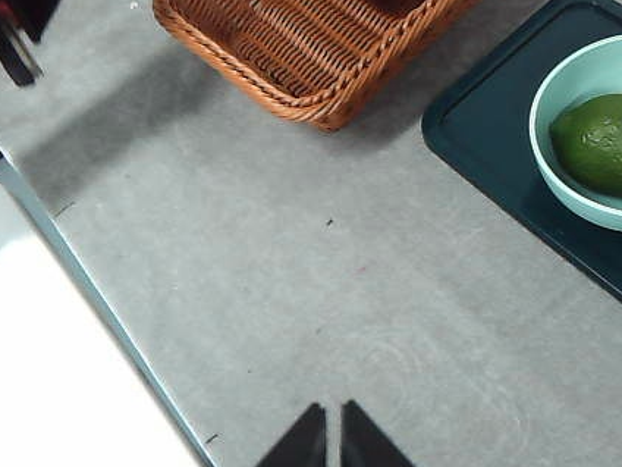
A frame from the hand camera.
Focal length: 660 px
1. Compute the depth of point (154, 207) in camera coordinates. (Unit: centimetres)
49.5 centimetres or so.
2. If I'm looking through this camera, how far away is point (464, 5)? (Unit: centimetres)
47.9 centimetres or so.
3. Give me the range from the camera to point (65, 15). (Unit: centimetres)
Around 62.6 centimetres.
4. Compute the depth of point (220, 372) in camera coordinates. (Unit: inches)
Point (220, 372) sits about 16.5 inches away.
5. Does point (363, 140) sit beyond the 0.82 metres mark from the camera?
No
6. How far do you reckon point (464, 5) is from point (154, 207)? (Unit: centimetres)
Roughly 26.8 centimetres in a straight line.
